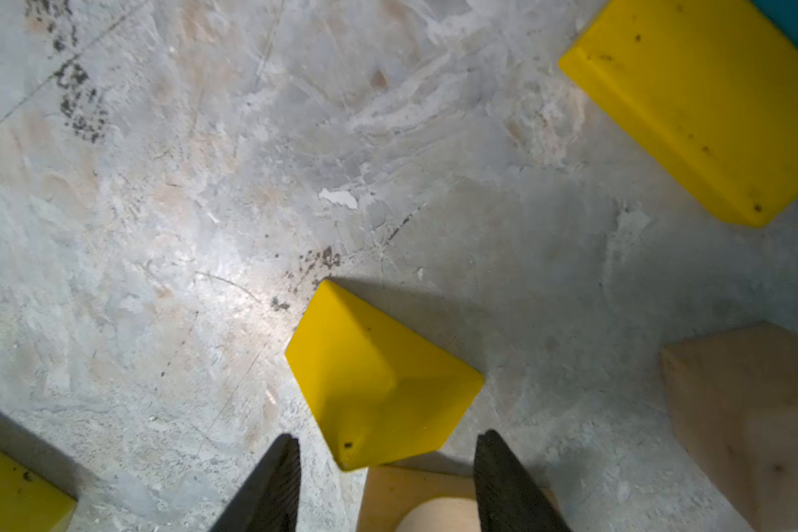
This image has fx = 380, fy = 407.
With respect to the fingers, the short yellow block at x=679, y=59 is located on the right.
From the lens, the short yellow block at x=679, y=59 is about 8.5 centimetres away.
In the gripper frame, the vertical correction needed to align with the short yellow block at x=679, y=59 is 8.4 centimetres up.
